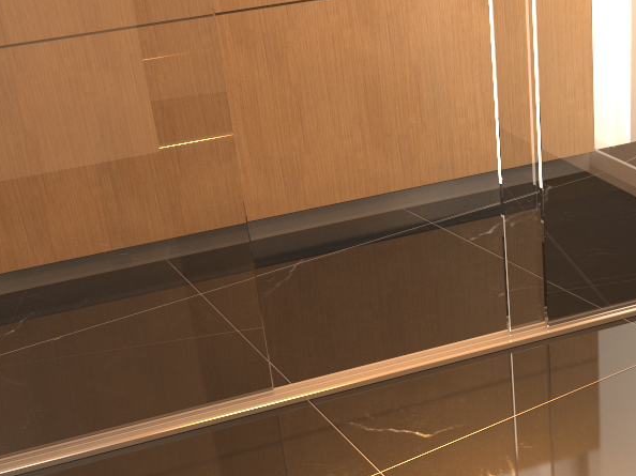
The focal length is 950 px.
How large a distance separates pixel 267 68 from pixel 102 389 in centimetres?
155

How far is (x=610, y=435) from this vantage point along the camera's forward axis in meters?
2.36

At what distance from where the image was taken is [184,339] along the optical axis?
2588mm

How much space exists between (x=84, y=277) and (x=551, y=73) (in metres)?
1.37

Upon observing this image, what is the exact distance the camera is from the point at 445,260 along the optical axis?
137 inches

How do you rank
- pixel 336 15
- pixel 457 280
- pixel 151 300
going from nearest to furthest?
1. pixel 151 300
2. pixel 457 280
3. pixel 336 15

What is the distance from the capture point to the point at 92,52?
2.28m

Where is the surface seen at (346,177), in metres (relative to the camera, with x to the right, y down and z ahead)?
(0.12, -0.25, 3.87)

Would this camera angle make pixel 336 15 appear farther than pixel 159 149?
Yes

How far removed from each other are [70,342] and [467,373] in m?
1.10

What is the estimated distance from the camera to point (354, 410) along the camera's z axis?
2623 mm

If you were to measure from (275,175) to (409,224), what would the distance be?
0.58 meters

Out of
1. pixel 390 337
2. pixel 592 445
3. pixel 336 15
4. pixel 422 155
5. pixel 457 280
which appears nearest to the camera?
pixel 592 445

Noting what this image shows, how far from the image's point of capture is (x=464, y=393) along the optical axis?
2.63 metres

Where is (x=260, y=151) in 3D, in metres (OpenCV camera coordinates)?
(-0.22, -0.34, 3.74)

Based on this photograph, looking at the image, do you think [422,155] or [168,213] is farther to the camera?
[422,155]

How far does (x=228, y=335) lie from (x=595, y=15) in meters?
1.33

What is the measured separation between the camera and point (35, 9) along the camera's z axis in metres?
2.21

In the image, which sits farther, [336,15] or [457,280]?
[336,15]

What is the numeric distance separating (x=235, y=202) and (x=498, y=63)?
808mm

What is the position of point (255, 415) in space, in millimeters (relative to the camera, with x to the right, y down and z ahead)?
(-174, 495, 2664)

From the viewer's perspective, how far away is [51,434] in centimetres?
258

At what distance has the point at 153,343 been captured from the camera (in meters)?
2.57
